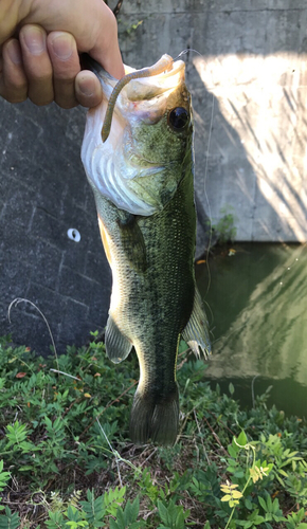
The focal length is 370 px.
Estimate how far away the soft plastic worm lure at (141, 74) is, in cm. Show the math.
Edges: (171, 57), (101, 135)
Physical size ~ 6.0 cm
Size in pixels = sqrt((171 - 101)**2 + (135 - 57)**2) = 105 px
Depth = focal length * physical size / size in pixels = 370 * 6.0 / 105 = 21.1 cm
